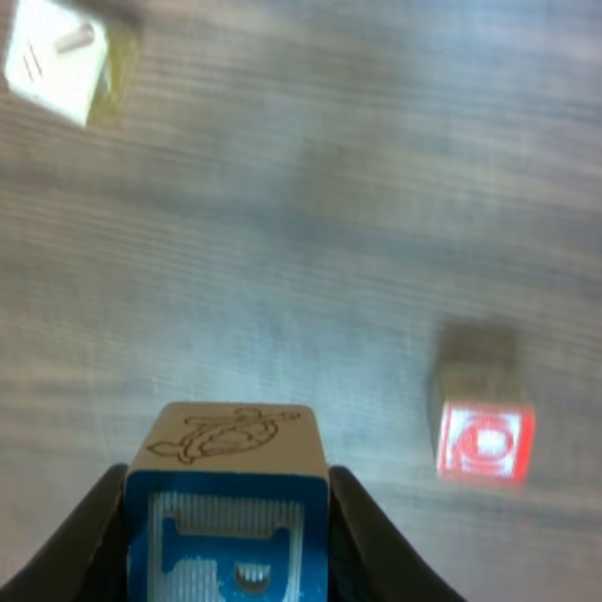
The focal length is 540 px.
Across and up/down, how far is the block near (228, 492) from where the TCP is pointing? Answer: right by 0.0 inches, up by 0.5 inches
